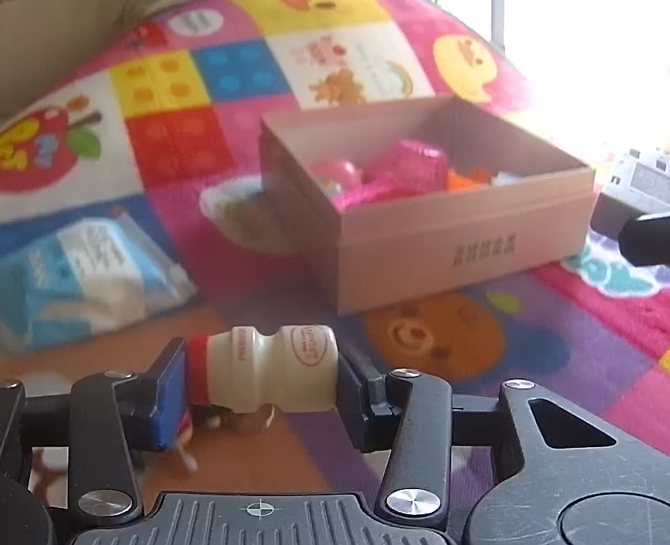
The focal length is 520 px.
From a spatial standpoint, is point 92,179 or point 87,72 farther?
point 87,72

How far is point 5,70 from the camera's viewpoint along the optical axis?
38.78 inches

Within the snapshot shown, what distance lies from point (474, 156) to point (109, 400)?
0.435 metres

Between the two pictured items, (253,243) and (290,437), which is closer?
(290,437)

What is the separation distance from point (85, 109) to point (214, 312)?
0.322 metres

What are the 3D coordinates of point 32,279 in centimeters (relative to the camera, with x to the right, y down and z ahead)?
(-17.6, 0.7, 27.0)

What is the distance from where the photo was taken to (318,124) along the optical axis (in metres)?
0.451

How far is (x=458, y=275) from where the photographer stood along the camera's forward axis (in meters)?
0.331

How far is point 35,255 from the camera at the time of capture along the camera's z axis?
0.288 meters

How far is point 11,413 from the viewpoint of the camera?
77 millimetres

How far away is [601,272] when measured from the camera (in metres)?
0.352

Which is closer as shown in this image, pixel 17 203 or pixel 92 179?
pixel 17 203

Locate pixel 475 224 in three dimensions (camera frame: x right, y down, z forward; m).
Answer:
(0.087, -0.028, 0.313)

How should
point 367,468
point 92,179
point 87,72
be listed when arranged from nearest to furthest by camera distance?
point 367,468
point 92,179
point 87,72

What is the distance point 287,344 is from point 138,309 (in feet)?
0.643

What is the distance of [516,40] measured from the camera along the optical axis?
8.905 ft

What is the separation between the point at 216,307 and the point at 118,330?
2.53 inches

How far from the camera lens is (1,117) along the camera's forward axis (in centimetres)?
101.3

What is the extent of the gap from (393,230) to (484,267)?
3.14 inches

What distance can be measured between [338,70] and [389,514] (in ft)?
2.054

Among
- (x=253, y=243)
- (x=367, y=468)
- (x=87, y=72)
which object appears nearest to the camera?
(x=367, y=468)

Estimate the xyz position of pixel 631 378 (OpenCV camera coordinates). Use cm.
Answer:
(17.3, 6.4, 26.4)

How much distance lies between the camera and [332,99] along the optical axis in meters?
0.603
